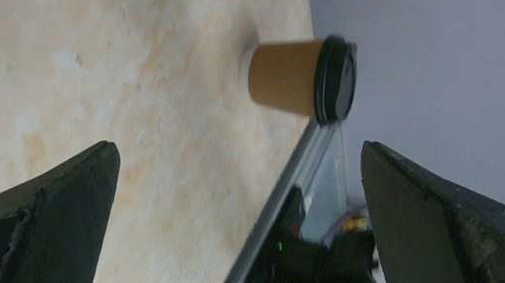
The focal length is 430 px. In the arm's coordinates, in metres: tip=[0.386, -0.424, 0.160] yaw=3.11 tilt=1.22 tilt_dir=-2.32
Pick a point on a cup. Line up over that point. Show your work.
Cup: pixel (299, 74)
Spot straight below the gripper: (2, 125)
Gap right in the image ≈ 0.245 m
Gap up in the image ≈ 0.022 m
Image right, in the arm's axes = (cos(yaw), sin(yaw)) = (cos(3.11), sin(3.11)) = (-1.000, 0.032)
Image up, in the arm's axes = (-sin(yaw), cos(yaw)) = (-0.032, -1.000)
Move = gap right · image right + gap up · image up = 0.245 · (-1.000, 0.032) + 0.022 · (-0.032, -1.000) = (-0.246, -0.014) m
Target = tip + move = (0.386, -0.424) + (-0.246, -0.014) = (0.140, -0.438) m
Length of the move = √((-0.246)² + (-0.014)²) = 0.246 m
Lined up before the move (within 0.02 m)? 0.246 ≥ 0.02, so no
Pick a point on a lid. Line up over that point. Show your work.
Lid: pixel (337, 57)
Spot straight below the gripper: (2, 125)
Gap right in the image ≈ 0.253 m
Gap up in the image ≈ 0.037 m
Image right, in the arm's axes = (cos(yaw), sin(yaw)) = (cos(3.11), sin(3.11)) = (-1.000, 0.032)
Image up, in the arm's axes = (-sin(yaw), cos(yaw)) = (-0.032, -1.000)
Move = gap right · image right + gap up · image up = 0.253 · (-1.000, 0.032) + 0.037 · (-0.032, -1.000) = (-0.254, -0.029) m
Target = tip + move = (0.386, -0.424) + (-0.254, -0.029) = (0.132, -0.453) m
Length of the move = √((-0.254)² + (-0.029)²) = 0.256 m
Lined up before the move (within 0.02 m)? 0.256 ≥ 0.02, so no
